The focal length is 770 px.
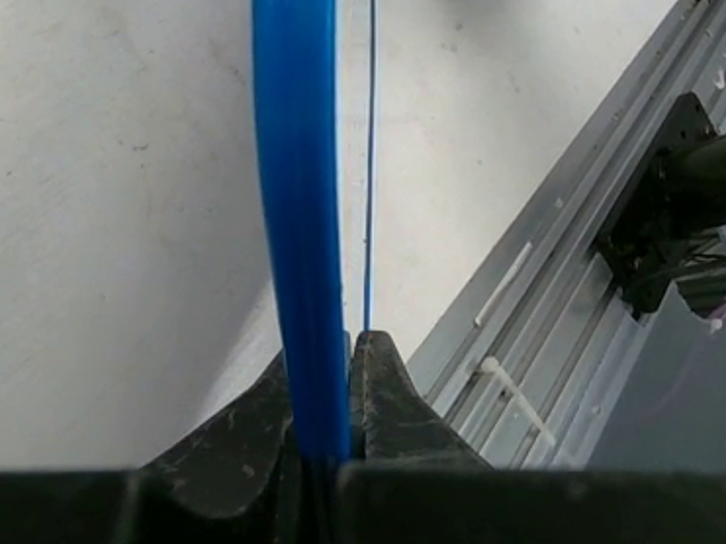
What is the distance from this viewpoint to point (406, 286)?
0.39 meters

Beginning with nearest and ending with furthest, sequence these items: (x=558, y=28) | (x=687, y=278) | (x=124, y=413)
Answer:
(x=124, y=413)
(x=558, y=28)
(x=687, y=278)

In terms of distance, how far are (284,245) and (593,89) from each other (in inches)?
19.92

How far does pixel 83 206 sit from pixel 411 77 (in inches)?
7.76

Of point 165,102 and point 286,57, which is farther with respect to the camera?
point 165,102

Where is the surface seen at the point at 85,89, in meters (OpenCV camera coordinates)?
(-0.107, -0.070, 0.294)

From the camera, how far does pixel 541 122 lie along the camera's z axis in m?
0.48

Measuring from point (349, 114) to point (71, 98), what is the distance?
5.38 inches

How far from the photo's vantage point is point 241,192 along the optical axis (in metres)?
0.33

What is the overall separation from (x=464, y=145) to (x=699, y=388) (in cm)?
27.0

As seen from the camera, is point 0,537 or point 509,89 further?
point 509,89

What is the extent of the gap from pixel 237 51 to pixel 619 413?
1.048 ft

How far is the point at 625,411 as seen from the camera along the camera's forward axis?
487mm

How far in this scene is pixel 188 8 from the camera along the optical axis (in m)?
0.33

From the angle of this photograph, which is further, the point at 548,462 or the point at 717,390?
the point at 717,390

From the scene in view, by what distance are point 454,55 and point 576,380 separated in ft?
0.67

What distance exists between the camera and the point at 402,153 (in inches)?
15.64

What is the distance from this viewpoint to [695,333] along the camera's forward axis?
56.1 cm

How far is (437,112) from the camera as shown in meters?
0.42

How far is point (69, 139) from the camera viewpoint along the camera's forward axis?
28.7 centimetres

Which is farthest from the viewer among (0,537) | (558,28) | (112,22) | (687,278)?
(687,278)

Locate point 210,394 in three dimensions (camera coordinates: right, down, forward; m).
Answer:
(-0.061, 0.049, 0.307)

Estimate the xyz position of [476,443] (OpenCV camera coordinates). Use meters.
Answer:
(0.059, 0.089, 0.402)
